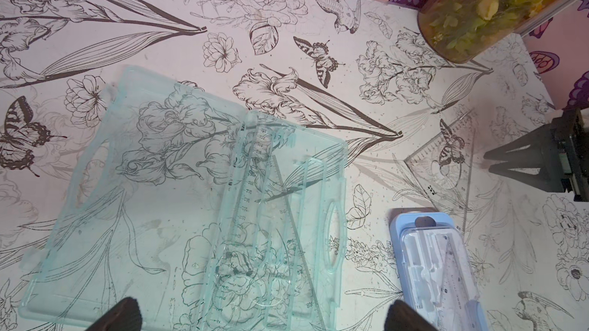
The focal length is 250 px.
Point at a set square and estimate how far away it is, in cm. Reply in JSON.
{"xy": [441, 173], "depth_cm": 40.5}
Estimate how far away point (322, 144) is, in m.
0.359
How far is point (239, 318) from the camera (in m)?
0.261
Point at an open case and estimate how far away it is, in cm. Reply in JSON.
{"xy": [169, 204], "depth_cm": 27.8}
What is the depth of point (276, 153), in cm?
33.4
